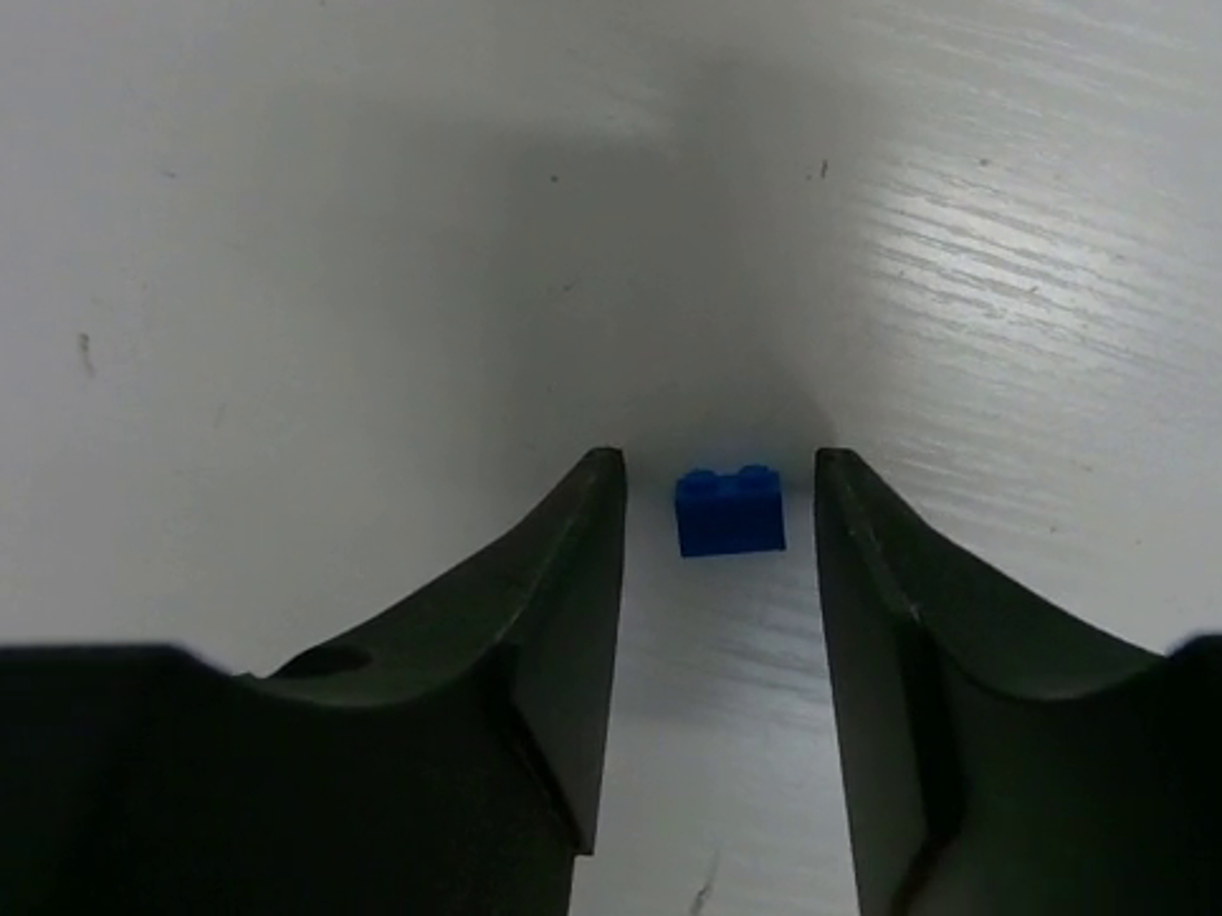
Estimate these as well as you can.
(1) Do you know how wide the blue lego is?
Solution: I'd put it at 1.6cm.
